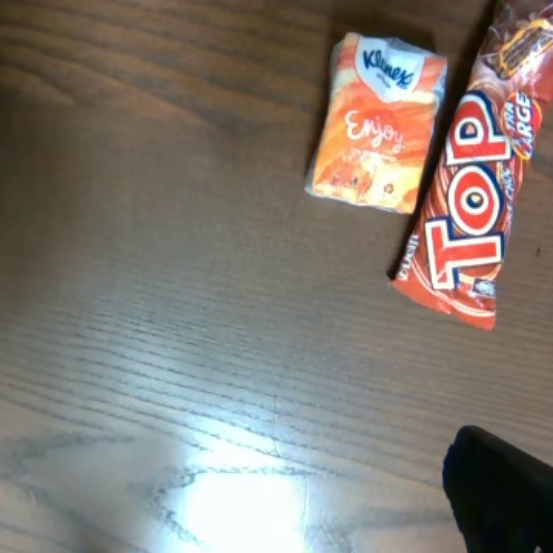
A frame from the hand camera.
how much do we shift the wrist sideways to center the fingers on the orange packet at pixel (x=387, y=74)
A rough figure will do. -> Right 8 centimetres.
From the gripper's perspective, how far above or below its aim is the orange packet at pixel (x=387, y=74)? A rough figure will do. -> Up 6 centimetres.
Along the gripper's pointing direction, how far is the fingertip plane from the orange packet at pixel (x=387, y=74)? A rough figure will do. -> 17 centimetres.
